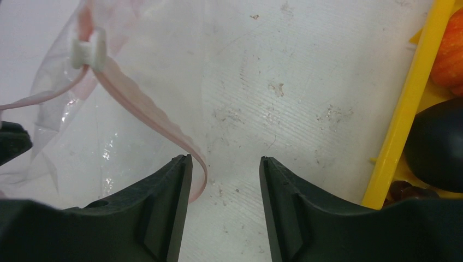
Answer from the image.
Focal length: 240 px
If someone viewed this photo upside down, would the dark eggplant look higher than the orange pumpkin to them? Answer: yes
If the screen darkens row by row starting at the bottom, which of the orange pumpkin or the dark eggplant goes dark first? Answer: the dark eggplant
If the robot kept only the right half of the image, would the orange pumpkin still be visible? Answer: yes
